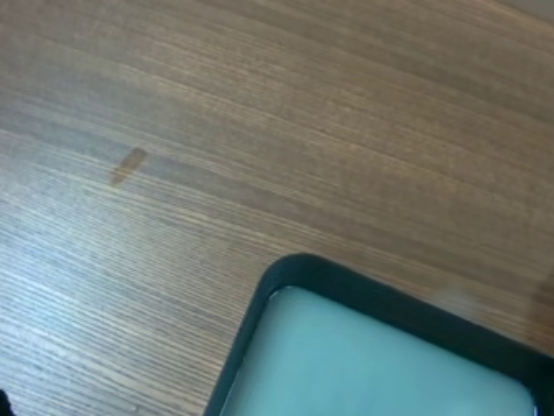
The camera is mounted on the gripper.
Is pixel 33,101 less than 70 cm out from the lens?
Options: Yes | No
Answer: Yes
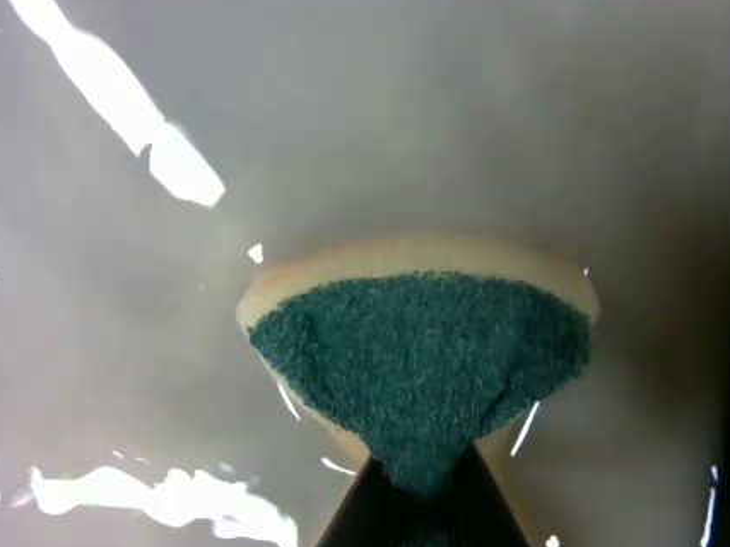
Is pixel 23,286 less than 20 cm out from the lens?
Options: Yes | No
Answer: Yes
